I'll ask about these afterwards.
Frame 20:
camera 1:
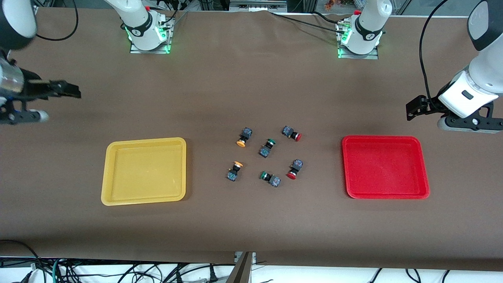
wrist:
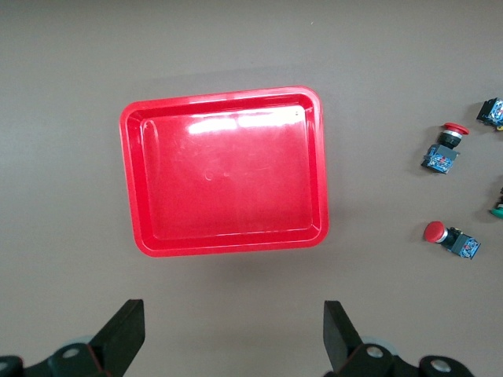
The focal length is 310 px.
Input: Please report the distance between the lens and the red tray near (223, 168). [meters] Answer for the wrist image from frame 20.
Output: 0.530 metres
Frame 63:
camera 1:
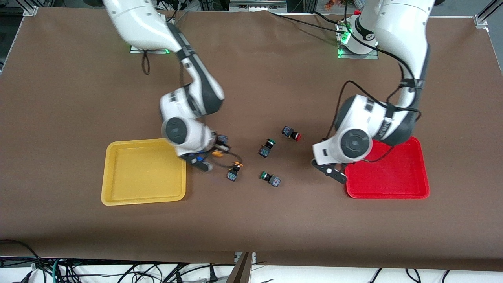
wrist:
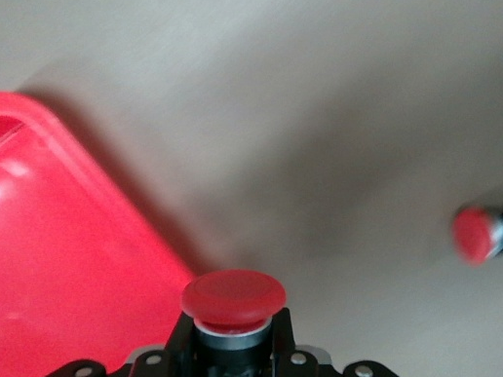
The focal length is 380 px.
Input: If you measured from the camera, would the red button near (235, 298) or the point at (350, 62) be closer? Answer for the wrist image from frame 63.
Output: the red button near (235, 298)
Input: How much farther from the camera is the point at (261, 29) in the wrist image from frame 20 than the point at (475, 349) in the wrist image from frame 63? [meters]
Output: 0.174 metres
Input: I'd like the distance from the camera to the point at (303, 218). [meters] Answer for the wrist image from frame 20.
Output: 0.536 metres
